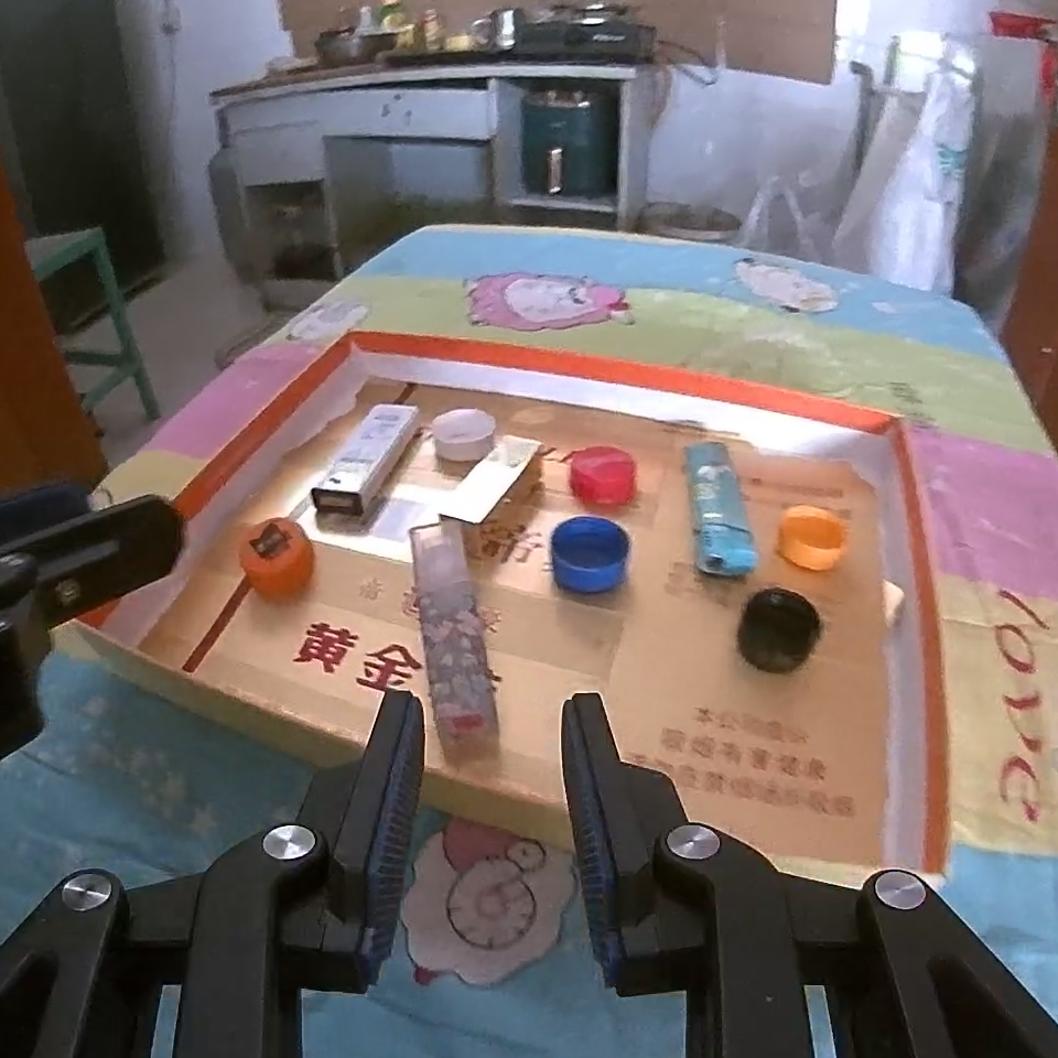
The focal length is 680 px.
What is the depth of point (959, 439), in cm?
33.2
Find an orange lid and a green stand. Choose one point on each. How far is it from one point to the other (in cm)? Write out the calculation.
Orange lid: at (277, 556), depth ≈ 25.9 cm
Green stand: at (118, 312), depth ≈ 142.3 cm
Gap in the image plane ≈ 101.4 cm
Depth gap = 142.3 − 25.9 = 116.4 cm
Distance = √(gap in the image plane² + depth gap²) = √(101.4² + 116.4²) = 154.4 cm
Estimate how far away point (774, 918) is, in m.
0.063
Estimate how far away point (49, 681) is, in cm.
23.3
